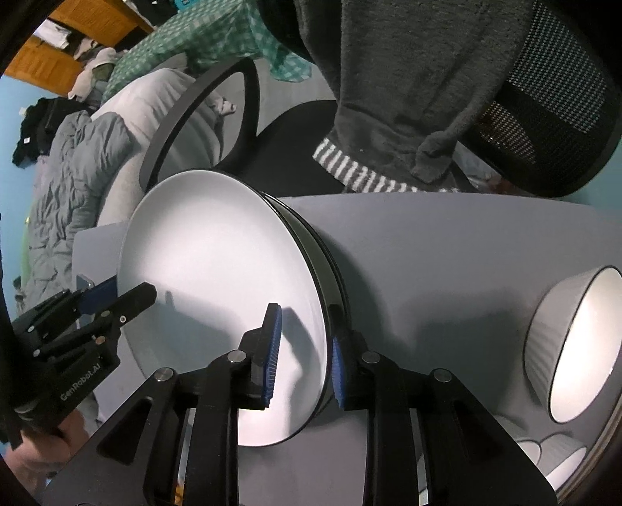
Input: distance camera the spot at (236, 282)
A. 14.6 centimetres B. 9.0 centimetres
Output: A. 14.6 centimetres
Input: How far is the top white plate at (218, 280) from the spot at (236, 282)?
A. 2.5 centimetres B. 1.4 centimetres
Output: B. 1.4 centimetres
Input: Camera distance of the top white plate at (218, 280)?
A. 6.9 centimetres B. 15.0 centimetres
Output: B. 15.0 centimetres
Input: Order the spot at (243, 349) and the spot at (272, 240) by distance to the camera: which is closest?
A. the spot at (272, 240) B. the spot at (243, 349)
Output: B. the spot at (243, 349)
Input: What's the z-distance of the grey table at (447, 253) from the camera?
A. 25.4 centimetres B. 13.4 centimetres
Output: B. 13.4 centimetres
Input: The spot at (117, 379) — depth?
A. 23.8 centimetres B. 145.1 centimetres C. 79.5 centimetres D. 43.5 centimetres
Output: A. 23.8 centimetres
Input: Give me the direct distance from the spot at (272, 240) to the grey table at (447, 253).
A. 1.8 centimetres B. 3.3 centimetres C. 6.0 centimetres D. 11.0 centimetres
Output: D. 11.0 centimetres
